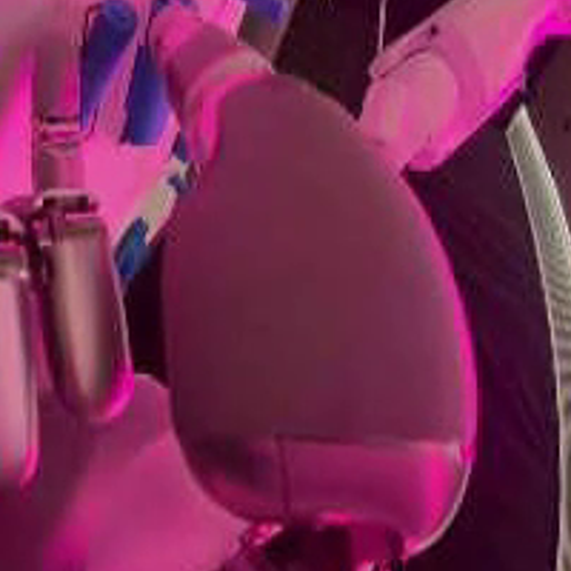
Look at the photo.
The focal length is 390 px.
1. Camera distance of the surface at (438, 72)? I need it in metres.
Its depth is about 0.384 m.
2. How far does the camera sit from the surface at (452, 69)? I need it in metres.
Roughly 0.392 m.
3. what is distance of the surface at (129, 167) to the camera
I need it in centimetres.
It's about 24.4 cm away.
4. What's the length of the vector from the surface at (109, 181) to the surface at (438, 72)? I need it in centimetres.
Around 34.3 cm, point to point.
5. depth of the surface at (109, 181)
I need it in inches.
Somewhere near 8.8 in.
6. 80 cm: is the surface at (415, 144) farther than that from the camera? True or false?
False
